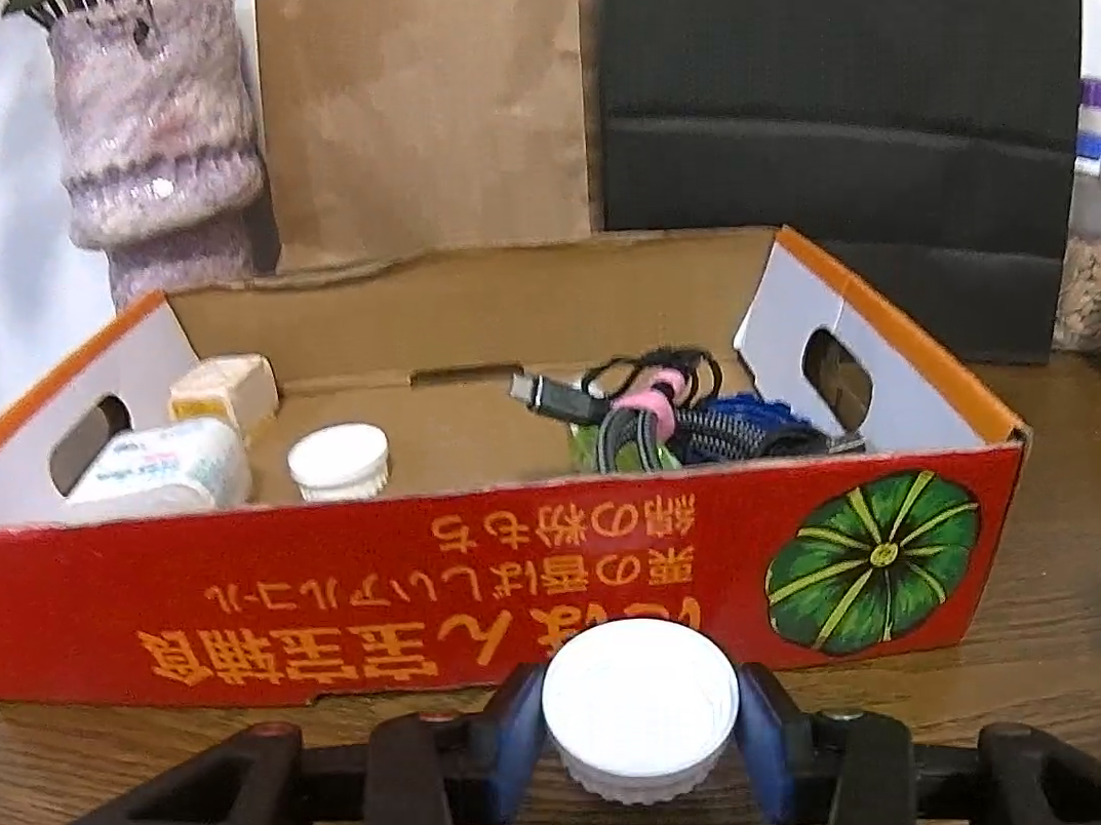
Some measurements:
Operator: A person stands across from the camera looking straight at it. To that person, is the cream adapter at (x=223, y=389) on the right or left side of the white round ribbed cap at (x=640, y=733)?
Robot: Right.
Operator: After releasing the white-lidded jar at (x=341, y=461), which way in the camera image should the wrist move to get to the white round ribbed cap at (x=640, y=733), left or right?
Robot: Right.
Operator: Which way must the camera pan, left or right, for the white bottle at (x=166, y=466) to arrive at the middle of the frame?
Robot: Left.
